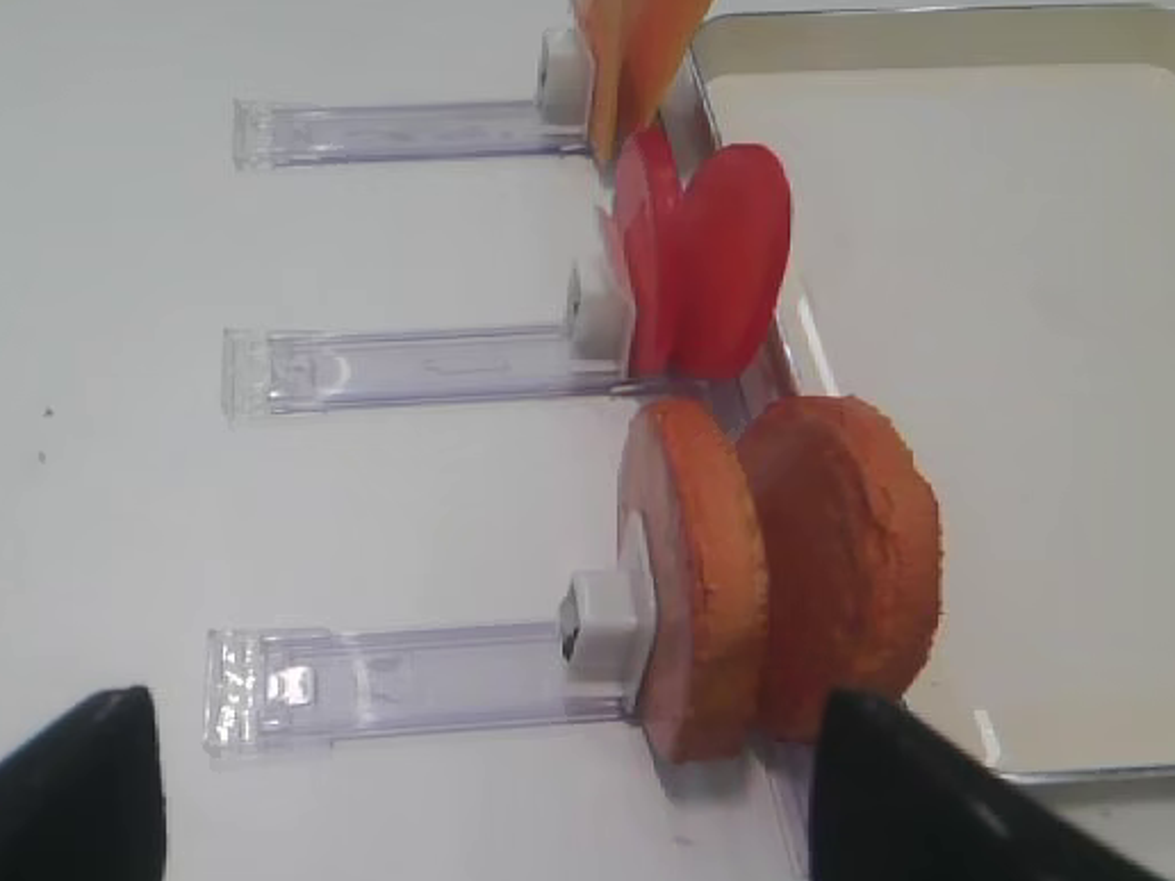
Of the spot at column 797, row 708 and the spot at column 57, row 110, the spot at column 797, row 708 is higher.
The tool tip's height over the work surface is 0.20 m.
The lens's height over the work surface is 0.31 m.
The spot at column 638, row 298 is 0.04 m above the work surface.
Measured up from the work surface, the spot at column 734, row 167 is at 0.08 m.
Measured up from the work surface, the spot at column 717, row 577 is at 0.09 m.
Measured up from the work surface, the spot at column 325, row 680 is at 0.00 m.
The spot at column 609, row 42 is 0.05 m above the work surface.
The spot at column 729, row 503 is 0.10 m above the work surface.
